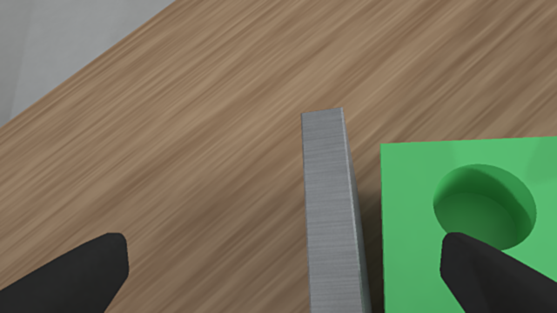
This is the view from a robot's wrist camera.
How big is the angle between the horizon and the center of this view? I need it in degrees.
Approximately 57 degrees.
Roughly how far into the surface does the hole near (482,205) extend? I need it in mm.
Approximately 32 mm.
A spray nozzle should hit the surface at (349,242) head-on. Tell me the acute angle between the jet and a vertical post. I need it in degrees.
Approximately 0 degrees.
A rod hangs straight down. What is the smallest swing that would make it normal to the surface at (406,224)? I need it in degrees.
Approximately 0 degrees.
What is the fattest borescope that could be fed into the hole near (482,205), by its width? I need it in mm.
Approximately 40 mm.
